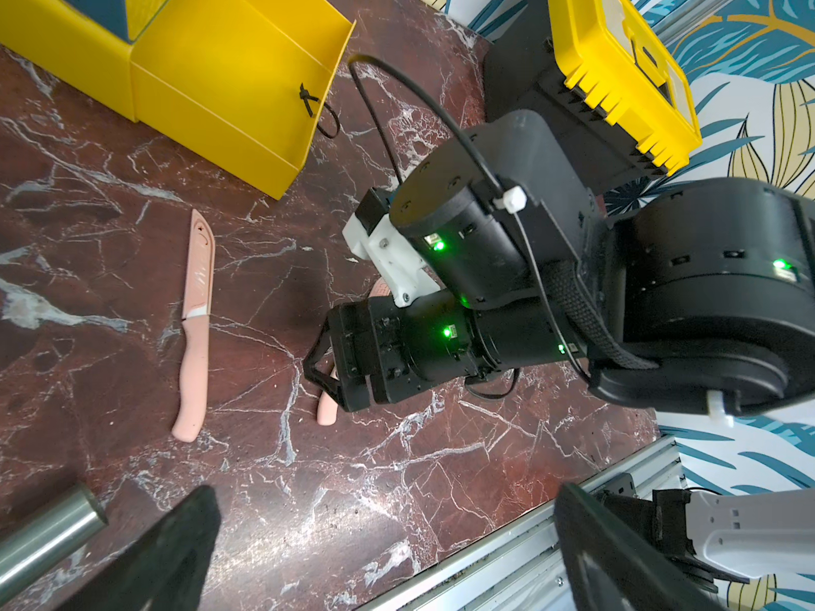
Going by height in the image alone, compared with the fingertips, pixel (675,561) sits lower.
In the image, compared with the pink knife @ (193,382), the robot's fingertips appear lower.
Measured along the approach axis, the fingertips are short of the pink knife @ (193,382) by 142 mm.
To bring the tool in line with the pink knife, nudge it left.
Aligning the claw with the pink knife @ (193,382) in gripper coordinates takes 143 mm left and 77 mm down.
